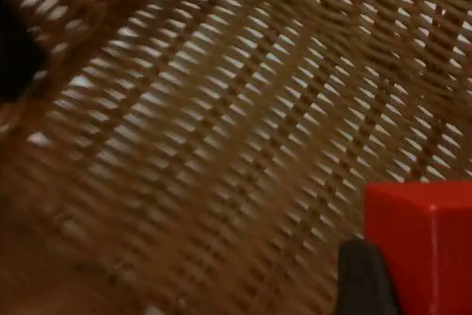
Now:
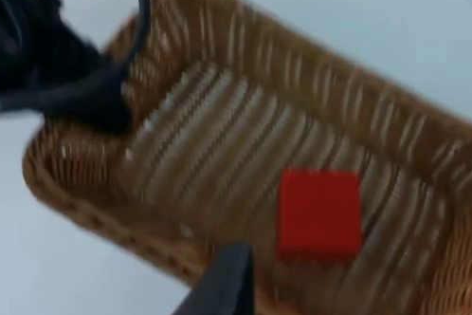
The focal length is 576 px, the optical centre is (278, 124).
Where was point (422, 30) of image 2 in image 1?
out of view
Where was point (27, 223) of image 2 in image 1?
out of view
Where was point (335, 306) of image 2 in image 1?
out of view
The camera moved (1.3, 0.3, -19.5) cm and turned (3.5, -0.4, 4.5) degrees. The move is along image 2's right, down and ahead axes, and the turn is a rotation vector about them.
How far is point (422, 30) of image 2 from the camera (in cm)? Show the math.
In image 1: out of view, so can't triangulate
Depth by eye: about 63.8 cm
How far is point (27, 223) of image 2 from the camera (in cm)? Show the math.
In image 1: out of view, so can't triangulate
Depth by eye: about 51.4 cm
